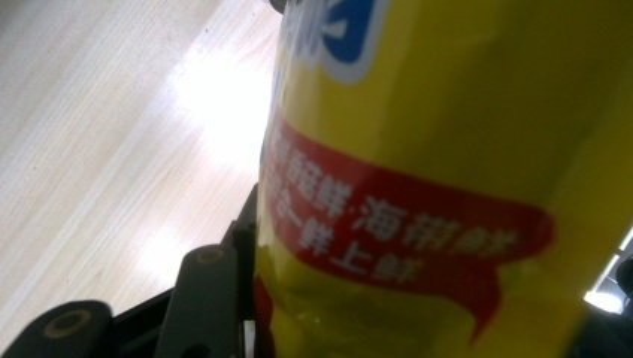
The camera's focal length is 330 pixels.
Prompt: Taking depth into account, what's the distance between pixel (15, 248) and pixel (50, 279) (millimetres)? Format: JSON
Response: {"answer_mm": 52}

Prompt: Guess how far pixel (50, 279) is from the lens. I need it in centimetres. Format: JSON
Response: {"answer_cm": 22.2}

